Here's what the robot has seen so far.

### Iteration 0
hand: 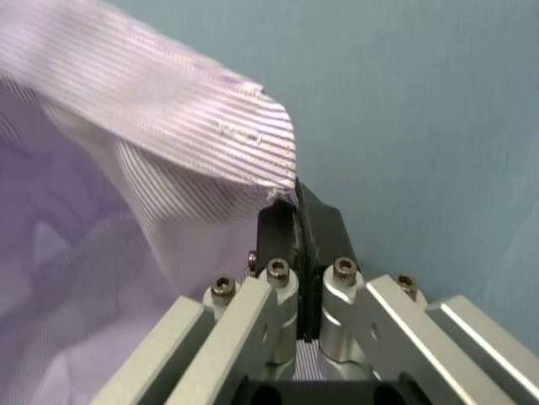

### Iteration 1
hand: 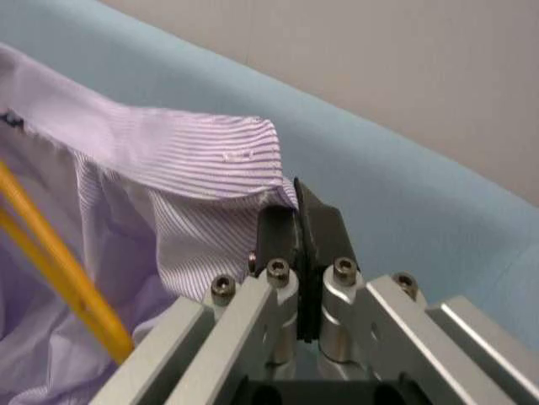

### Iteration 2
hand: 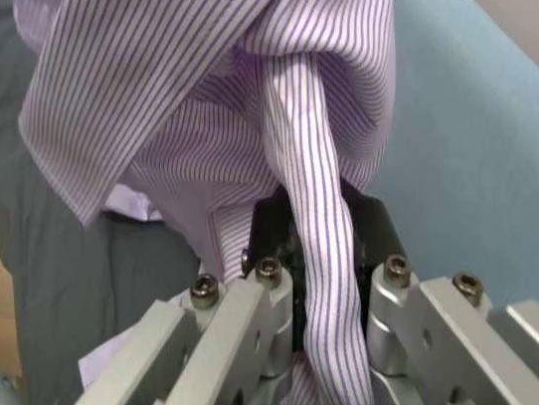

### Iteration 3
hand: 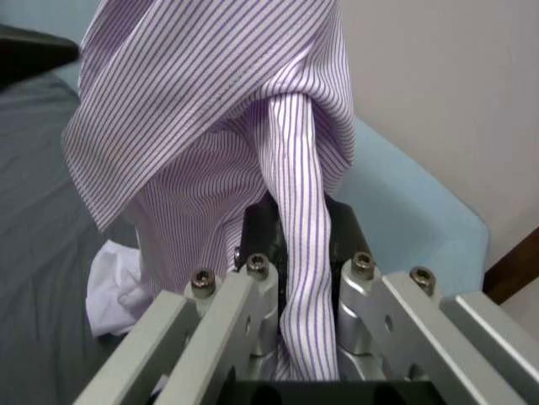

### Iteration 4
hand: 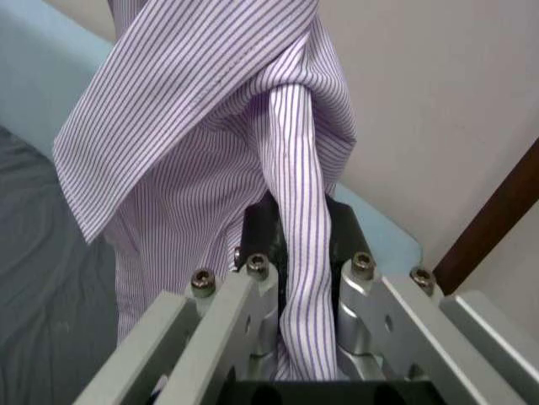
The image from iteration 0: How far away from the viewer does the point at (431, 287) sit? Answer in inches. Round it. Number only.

17

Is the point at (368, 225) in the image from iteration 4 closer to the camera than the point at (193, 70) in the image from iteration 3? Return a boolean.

false

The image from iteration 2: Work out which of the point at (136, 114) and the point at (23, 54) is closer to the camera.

point at (136, 114)

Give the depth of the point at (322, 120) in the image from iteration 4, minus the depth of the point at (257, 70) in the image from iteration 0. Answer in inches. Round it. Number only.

-12

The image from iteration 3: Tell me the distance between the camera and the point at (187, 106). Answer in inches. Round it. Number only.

5

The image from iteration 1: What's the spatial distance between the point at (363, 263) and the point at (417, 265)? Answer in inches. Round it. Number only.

4

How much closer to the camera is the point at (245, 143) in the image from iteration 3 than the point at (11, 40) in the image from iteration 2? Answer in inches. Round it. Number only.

16

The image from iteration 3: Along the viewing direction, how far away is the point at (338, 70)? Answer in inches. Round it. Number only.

5

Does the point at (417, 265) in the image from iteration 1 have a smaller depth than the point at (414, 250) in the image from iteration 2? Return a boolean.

true

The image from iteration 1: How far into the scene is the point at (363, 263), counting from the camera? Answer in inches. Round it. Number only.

20

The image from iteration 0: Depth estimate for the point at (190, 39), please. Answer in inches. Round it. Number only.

18

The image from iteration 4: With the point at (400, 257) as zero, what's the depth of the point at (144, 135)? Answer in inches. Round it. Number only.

-20

